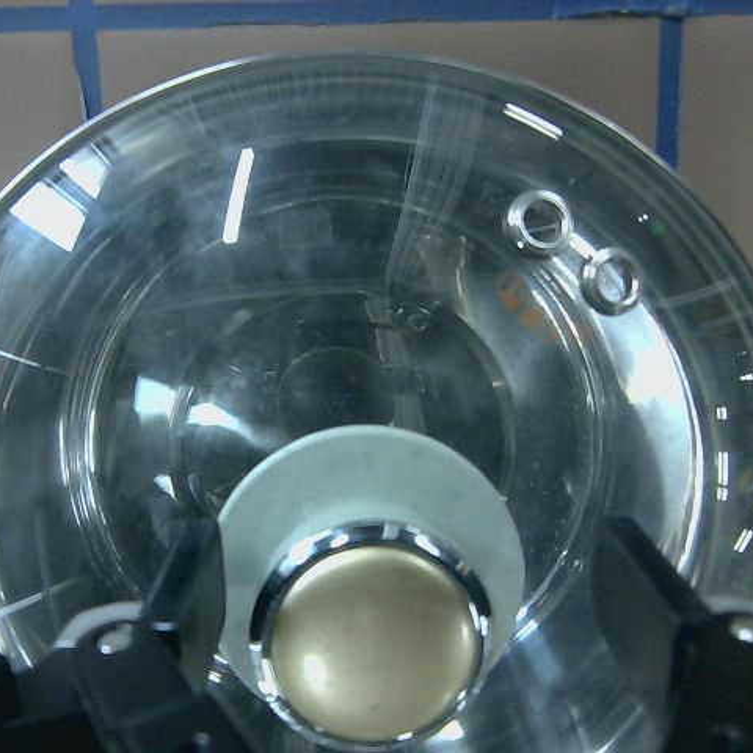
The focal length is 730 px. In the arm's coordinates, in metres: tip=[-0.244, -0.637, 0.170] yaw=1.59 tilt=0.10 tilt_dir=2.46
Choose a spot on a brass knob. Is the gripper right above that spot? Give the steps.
Brass knob: pixel (374, 629)
Going straight down, the gripper lands at: (407, 552)
Gap right in the image ~ -0.010 m
Gap up in the image ~ -0.002 m
Image right, in the arm's axes = (cos(yaw), sin(yaw)) = (cos(1.59), sin(1.59)) = (-0.019, 1.000)
Image up, in the arm's axes = (-sin(yaw), cos(yaw)) = (-1.000, -0.019)
Move = gap right * image right + gap up * image up = -0.010 * (-0.019, 1.000) + (-0.002) * (-1.000, -0.019) = (0.002, -0.010) m
New position = tip + move = (-0.244, -0.637) + (0.002, -0.010) = (-0.242, -0.647) m
Length of the move = sqrt(0.002**2 + (-0.010)**2) = 0.010 m
Lined up (within 0.02 m)? 0.010 < 0.02, so yes
